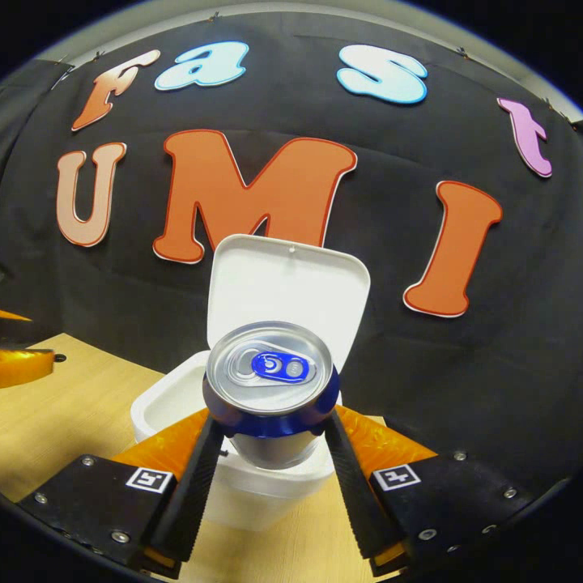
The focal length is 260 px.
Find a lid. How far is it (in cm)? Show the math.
Pixel: (290, 282)
Edge pixels: (210, 287), (361, 314)
Size in pixels = sqrt((361 - 210)^2 + (314 - 287)^2) = 153 px
True size ≈ 18.2 cm
Depth = focal length * true size / size in pixels = 260 * 18.2 / 153 = 30.9 cm
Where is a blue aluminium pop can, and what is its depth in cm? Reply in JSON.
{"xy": [272, 377], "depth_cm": 10.2}
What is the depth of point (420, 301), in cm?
42.1
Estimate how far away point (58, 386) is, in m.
0.460
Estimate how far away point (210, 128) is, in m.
0.360
